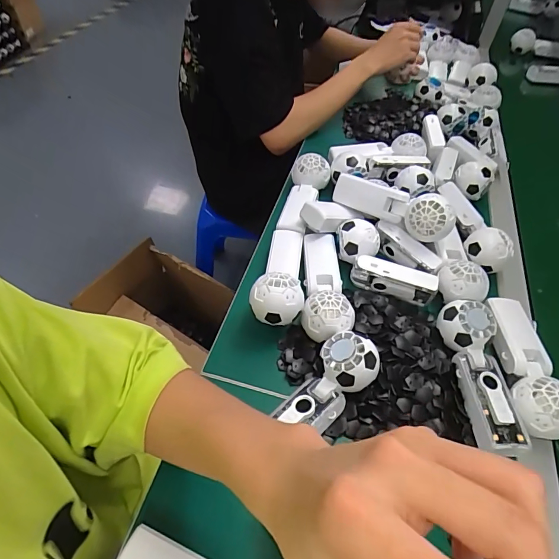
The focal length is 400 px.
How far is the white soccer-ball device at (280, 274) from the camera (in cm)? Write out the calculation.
Opposite edges: (277, 229), (276, 325)
Physical span ≈ 12.5 cm
Apparent span = √((277 - 276)² + (325 - 229)²) = 96 px
Depth = focal length · physical span / apparent span = 400 · 12.5 / 96 = 52.1 cm
